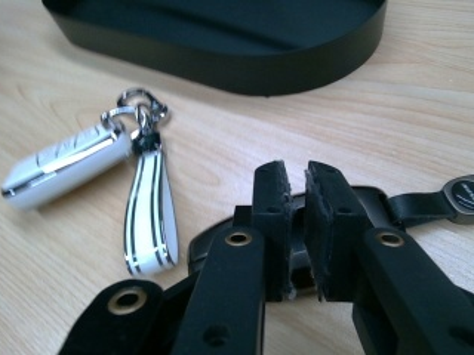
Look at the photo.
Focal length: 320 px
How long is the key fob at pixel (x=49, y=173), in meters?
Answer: Looks like 0.065 m.
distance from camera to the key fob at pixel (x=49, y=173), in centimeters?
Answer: 15.5 cm or so.
